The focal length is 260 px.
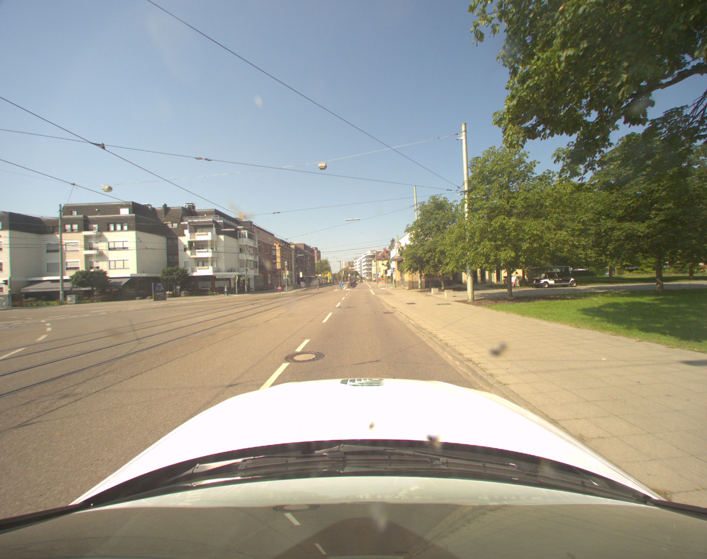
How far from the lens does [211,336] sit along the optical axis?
835 cm

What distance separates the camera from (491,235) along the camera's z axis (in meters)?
12.8

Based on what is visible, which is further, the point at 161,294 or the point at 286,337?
the point at 161,294

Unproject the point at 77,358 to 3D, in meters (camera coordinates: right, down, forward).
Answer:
(-6.80, 1.92, 6.39)

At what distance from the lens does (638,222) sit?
15.2 metres

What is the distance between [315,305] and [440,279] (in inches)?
781

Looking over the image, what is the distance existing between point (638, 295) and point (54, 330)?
87.3 feet

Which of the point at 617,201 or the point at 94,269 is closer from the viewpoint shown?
the point at 617,201

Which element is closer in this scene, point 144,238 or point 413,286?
point 413,286

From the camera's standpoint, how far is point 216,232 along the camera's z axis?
147 ft

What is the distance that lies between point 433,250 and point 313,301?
1185 centimetres

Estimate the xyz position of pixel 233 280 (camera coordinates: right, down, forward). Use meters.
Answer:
(-22.60, 0.46, 47.83)

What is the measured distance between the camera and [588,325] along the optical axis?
6.53 metres

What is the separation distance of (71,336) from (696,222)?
88.5ft

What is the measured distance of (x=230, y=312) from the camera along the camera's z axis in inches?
625

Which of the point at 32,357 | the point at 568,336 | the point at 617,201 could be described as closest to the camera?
the point at 568,336

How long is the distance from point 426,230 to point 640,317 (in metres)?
21.9

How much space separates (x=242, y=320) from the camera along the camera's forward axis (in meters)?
12.1

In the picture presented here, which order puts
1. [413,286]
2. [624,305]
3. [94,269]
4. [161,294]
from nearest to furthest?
[624,305] < [413,286] < [161,294] < [94,269]

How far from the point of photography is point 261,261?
6180cm

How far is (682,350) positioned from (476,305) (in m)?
8.82

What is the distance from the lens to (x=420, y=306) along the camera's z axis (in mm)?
13739

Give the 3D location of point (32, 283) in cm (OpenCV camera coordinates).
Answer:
(-4660, 81, 3784)
